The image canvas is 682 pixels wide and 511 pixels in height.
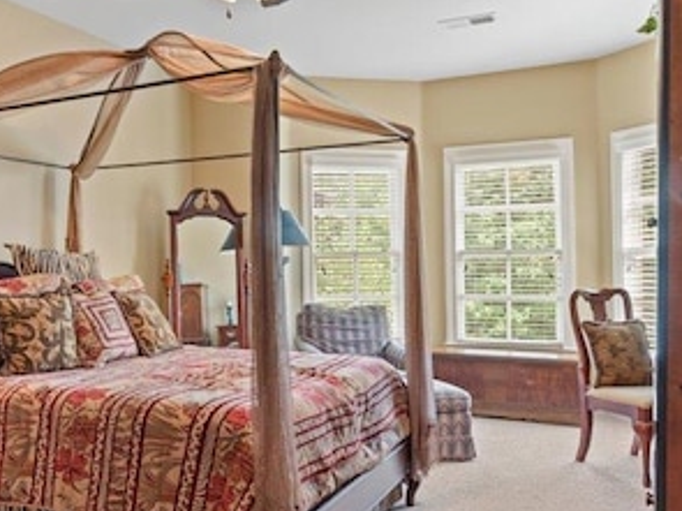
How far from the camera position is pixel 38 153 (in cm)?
448

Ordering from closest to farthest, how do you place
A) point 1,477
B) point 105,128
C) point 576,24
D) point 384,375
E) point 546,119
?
point 1,477, point 384,375, point 105,128, point 576,24, point 546,119

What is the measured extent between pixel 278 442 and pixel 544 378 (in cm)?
398

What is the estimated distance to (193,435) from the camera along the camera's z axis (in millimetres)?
2436

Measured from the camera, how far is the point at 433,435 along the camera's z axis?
370 centimetres

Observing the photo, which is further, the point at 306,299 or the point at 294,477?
the point at 306,299

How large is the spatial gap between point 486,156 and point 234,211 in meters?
2.21

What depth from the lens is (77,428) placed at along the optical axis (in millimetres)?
2587

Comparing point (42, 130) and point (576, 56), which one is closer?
point (42, 130)

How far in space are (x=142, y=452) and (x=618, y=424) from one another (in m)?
4.32

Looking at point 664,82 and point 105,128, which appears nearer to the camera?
point 664,82

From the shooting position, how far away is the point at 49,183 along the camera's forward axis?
180 inches

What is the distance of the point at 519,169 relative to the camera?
6.44 m

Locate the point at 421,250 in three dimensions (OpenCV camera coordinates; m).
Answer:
(0.36, -0.02, 3.67)

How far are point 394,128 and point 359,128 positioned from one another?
0.16m

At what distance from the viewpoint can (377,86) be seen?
6438 mm

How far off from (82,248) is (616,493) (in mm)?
3301

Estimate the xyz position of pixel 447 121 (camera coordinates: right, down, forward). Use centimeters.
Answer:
(84, -111, 651)

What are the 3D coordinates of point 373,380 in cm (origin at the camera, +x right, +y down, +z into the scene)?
(13, 55, 336)

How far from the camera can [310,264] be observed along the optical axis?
6.30 meters

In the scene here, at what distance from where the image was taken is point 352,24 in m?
5.00

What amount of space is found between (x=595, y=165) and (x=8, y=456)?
4973 mm

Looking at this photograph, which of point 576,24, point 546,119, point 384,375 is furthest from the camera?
point 546,119
